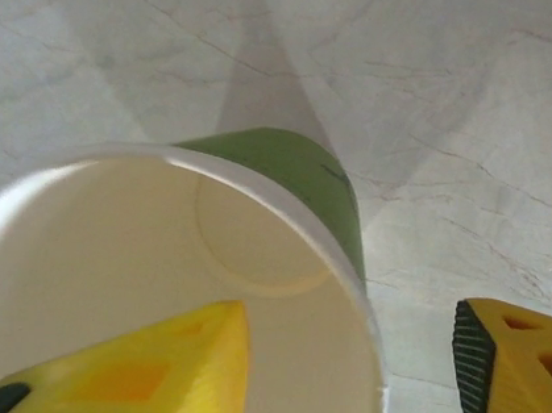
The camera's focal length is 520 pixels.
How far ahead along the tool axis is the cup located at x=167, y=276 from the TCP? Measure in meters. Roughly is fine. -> 0.06
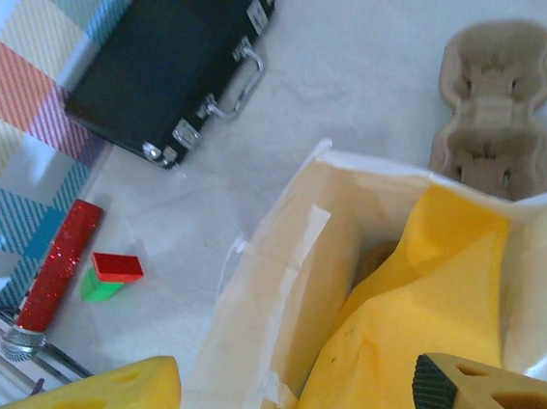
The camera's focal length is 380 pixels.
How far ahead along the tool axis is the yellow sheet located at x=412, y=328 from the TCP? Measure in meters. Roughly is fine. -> 0.09
